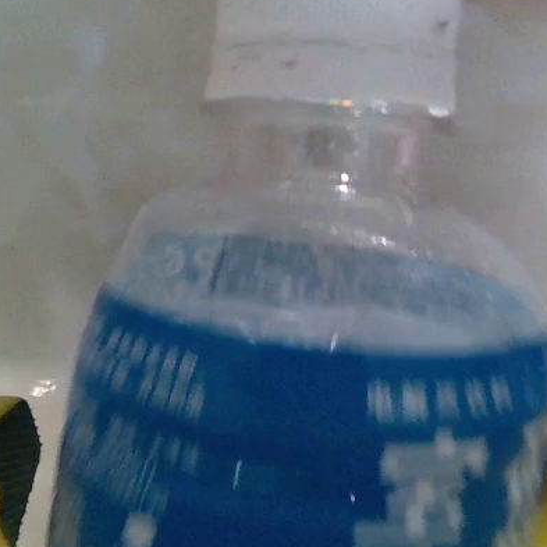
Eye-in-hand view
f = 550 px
Which vertical adjustment, up or down in the camera picture, aims the jaws straight at the blue-labelled bottle at column 320, row 419? -> Up.
Could you estimate how far the blue-labelled bottle at column 320, row 419 is from the camera? -> 6 cm.
